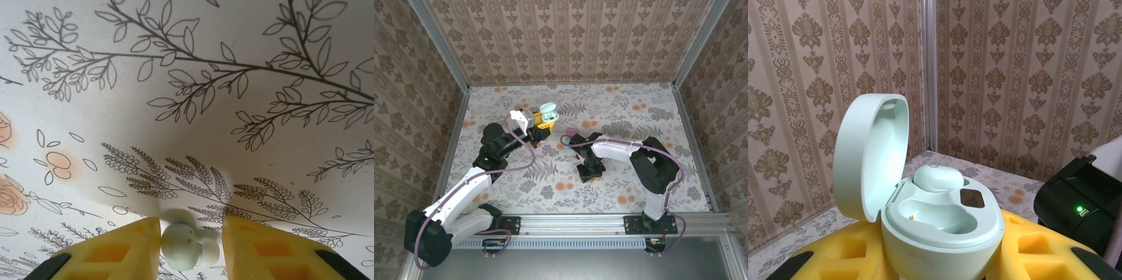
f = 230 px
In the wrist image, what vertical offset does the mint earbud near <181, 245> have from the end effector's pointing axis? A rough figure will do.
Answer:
Down: 4 mm
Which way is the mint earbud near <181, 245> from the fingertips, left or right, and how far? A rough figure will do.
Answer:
Left: 4 mm
